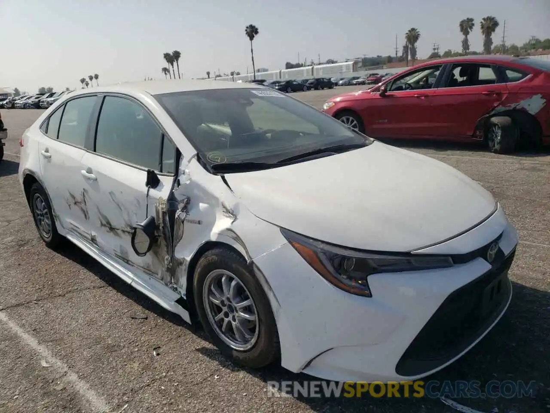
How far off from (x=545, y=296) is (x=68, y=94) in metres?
4.42

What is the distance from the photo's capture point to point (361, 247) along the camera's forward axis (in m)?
2.11

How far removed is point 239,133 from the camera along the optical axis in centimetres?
324

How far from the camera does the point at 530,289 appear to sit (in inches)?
130

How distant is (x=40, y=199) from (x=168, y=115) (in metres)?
2.30

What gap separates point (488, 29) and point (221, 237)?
278ft

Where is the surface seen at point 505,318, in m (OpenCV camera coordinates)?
(1.49, 0.72, 2.96)

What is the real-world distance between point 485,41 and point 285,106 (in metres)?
82.9

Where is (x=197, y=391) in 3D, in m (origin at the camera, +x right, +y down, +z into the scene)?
(-0.42, 1.00, 2.50)

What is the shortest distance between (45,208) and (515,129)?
22.6 ft

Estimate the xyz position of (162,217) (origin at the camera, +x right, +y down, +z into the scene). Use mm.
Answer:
(-699, 65, 2857)

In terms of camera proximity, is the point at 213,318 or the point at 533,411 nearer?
the point at 533,411

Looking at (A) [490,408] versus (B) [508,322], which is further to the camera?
(B) [508,322]

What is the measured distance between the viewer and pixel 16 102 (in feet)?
167

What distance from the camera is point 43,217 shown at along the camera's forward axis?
461 centimetres

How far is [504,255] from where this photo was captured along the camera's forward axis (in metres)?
2.39

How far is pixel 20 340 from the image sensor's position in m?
3.12

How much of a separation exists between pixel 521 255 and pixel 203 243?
2.77 meters

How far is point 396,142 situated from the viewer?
954cm

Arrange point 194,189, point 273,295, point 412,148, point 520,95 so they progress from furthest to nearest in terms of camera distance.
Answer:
1. point 412,148
2. point 520,95
3. point 194,189
4. point 273,295

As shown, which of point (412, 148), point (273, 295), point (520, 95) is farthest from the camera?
point (412, 148)

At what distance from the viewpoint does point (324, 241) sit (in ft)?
7.07

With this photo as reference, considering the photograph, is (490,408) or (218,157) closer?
(490,408)
